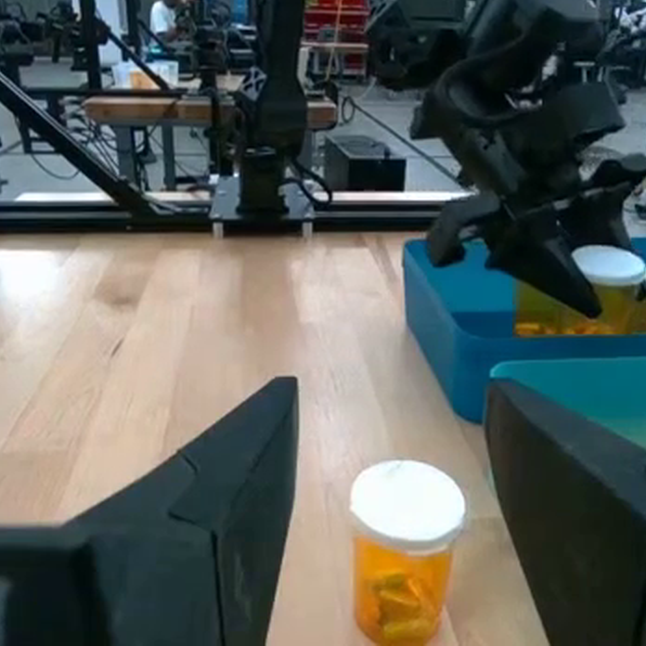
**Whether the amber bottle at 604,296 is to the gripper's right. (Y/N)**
Y

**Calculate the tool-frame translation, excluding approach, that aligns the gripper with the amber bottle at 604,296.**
right 6.5 in, down 2.8 in

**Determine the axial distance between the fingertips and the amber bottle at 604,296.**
10.6 in

